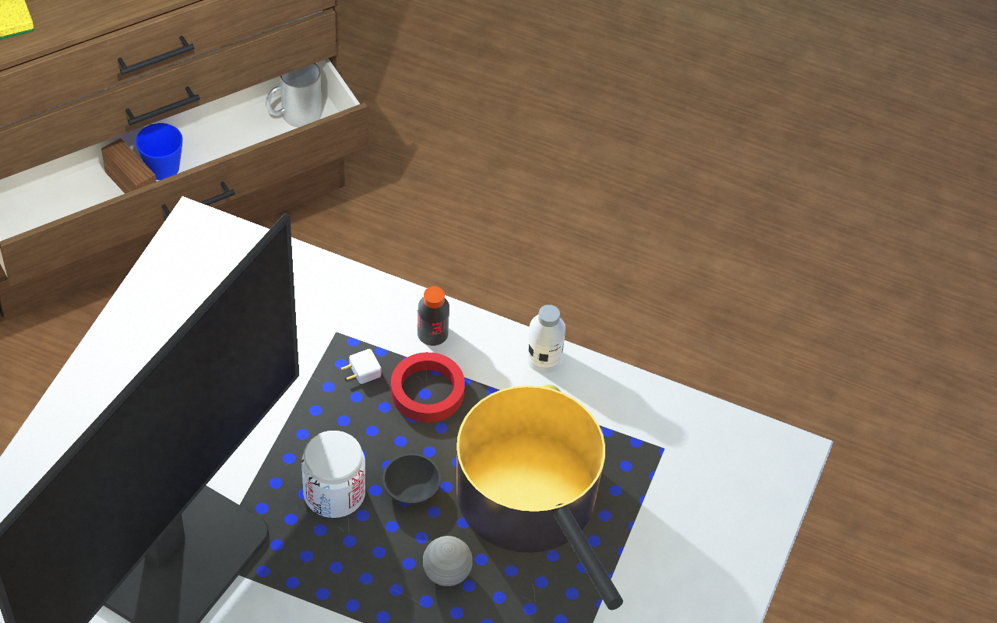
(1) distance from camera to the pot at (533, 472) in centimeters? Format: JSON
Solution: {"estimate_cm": 275}
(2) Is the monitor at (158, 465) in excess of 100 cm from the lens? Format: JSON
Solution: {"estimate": true}
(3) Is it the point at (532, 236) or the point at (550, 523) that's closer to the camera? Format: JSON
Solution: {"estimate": "point at (550, 523)"}
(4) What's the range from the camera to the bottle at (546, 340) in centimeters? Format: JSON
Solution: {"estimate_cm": 280}
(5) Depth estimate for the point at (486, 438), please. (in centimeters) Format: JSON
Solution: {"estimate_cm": 277}
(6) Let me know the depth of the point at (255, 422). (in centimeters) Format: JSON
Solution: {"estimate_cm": 266}
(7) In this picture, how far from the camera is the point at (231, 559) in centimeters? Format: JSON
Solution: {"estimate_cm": 264}
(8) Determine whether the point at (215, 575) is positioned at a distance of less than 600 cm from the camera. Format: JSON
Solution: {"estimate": true}
